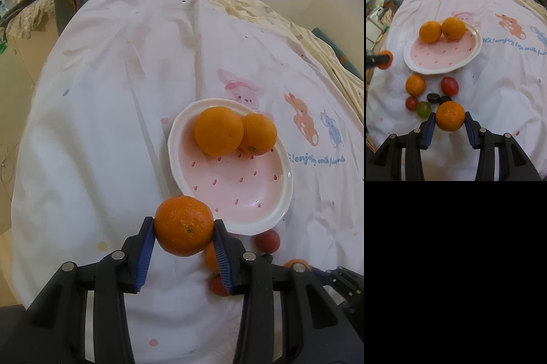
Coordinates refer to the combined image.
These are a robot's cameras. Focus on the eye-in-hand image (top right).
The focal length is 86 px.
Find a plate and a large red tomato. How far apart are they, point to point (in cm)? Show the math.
Plate: pixel (442, 55), depth: about 19.5 cm
Large red tomato: pixel (449, 86), depth: about 15.3 cm
Difference across the image: about 8.0 cm
Depth difference = 19.5 - 15.3 = 4.2 cm
Distance = sqrt(difference across the image^2 + depth difference^2) = sqrt(8.0^2 + 4.2^2) = 9.0 cm
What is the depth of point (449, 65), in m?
0.177
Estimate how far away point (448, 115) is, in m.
0.102
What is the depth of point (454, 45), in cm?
19.5
